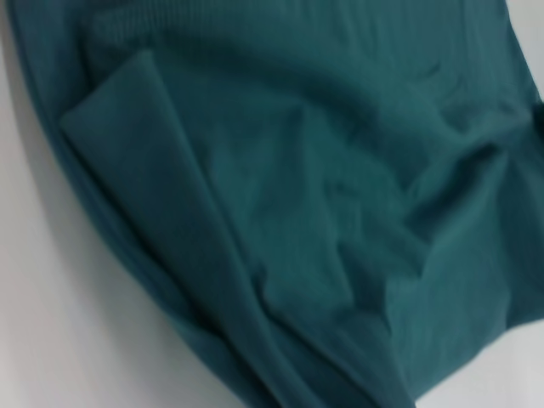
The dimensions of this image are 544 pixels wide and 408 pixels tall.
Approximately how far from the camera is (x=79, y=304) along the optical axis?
0.18 meters

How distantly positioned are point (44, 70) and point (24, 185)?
41mm

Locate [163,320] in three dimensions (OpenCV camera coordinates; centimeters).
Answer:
(-4.0, 4.4, 20.1)

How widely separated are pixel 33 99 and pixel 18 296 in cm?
6.5

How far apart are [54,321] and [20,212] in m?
0.04

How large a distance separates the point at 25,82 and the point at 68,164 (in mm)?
30

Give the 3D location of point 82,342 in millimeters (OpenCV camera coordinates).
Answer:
(-63, 46, 177)

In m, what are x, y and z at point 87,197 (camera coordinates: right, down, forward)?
(-0.063, -0.004, 0.185)

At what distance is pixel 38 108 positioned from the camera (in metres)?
0.18

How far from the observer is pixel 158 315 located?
0.654ft

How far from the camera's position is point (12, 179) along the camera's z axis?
0.17 m

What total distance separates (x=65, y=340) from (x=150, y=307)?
3.4cm

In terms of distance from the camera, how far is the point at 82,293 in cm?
18.1

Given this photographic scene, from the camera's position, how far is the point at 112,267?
0.19 metres

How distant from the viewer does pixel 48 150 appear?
18.1cm

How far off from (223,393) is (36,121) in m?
0.13

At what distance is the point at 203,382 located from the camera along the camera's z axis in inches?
8.21

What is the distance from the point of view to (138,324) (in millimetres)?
193
